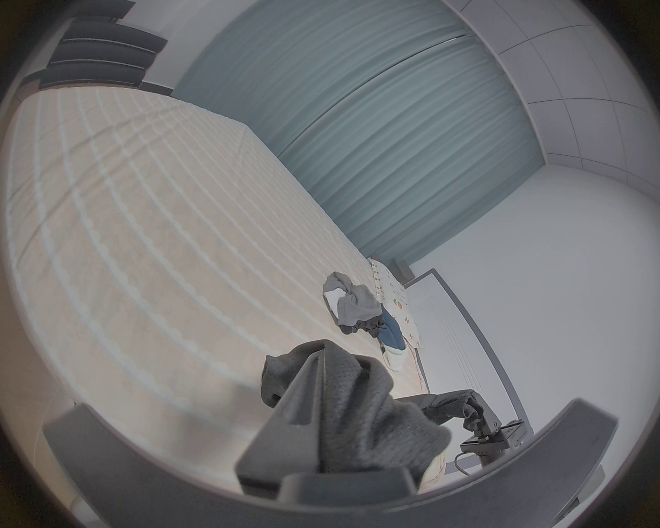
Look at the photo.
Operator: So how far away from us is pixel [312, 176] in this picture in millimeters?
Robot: 1519
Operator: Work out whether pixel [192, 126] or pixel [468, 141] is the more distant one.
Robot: pixel [468, 141]
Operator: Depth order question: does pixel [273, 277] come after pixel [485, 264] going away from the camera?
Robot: No.
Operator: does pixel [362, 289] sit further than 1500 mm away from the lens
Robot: No.
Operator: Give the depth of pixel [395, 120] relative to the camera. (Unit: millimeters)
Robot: 1223
